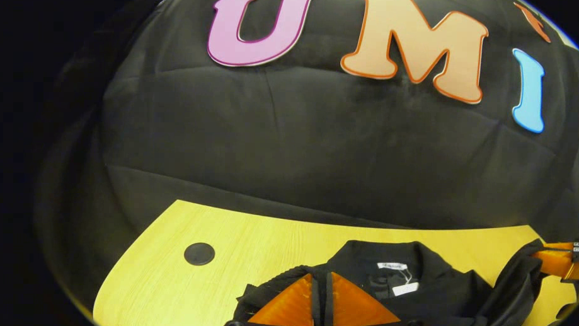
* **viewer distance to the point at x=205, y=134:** 0.44 m.
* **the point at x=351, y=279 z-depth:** 0.21 m.
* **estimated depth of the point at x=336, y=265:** 0.24 m.
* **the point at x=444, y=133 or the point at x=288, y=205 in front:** The point at x=444, y=133.
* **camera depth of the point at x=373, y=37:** 0.29 m.
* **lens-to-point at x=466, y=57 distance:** 0.24 m.
